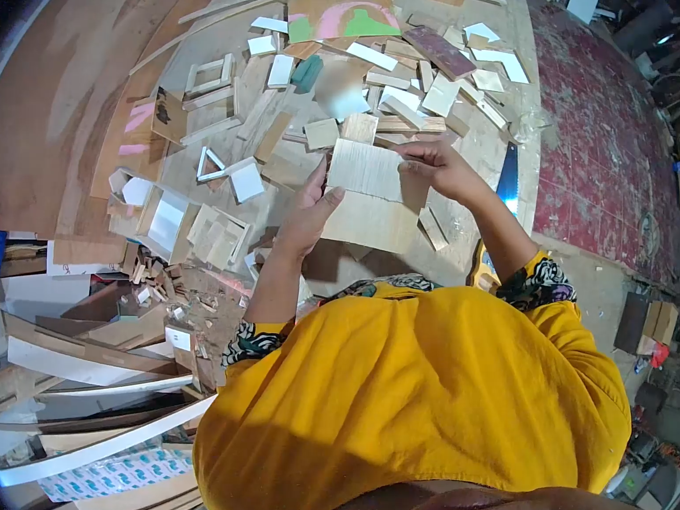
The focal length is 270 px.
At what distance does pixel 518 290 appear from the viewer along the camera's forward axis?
316 mm

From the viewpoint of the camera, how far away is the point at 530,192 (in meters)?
0.54

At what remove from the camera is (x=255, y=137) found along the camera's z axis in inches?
22.12

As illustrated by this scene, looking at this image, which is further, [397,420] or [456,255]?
[456,255]

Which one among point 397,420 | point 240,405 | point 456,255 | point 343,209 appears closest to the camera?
point 397,420

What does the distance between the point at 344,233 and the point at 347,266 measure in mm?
210

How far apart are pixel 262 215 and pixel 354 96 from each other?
34.3cm

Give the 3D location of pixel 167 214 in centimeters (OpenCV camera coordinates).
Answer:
(-42.8, -10.2, 56.8)

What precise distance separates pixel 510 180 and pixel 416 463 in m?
0.64

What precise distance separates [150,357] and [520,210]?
1.84 meters

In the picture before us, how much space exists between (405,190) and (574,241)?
1.48 metres

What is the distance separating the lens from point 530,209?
1.795ft

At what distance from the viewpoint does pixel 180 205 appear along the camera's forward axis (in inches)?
22.39

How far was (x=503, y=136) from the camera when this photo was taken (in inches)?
21.11

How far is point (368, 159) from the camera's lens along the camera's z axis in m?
0.34

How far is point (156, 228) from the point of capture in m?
0.56

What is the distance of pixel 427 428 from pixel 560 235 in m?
1.50

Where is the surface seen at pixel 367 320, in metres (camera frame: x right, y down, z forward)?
(0.030, 0.070, 0.286)

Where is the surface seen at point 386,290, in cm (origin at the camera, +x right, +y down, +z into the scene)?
(6.9, 5.2, 39.7)

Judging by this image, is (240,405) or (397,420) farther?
(240,405)

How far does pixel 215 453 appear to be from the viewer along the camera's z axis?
0.530 ft

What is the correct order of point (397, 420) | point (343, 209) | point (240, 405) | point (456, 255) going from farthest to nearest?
1. point (456, 255)
2. point (343, 209)
3. point (240, 405)
4. point (397, 420)
